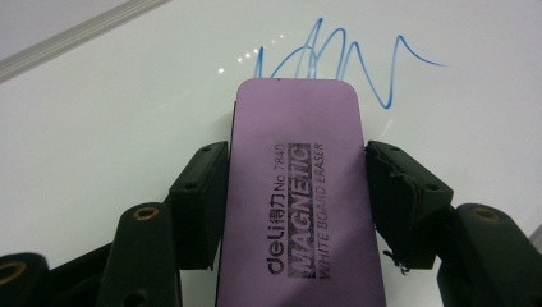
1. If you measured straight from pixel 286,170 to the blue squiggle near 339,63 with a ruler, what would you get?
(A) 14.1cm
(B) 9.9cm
B
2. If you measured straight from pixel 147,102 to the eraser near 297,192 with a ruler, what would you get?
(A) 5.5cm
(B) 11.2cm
B
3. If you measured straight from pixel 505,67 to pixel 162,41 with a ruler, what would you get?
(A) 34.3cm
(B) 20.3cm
B
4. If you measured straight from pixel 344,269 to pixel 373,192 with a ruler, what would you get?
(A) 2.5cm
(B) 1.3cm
A
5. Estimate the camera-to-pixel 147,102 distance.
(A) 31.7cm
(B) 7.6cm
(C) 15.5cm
C
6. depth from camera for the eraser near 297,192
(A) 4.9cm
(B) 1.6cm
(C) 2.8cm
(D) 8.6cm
D
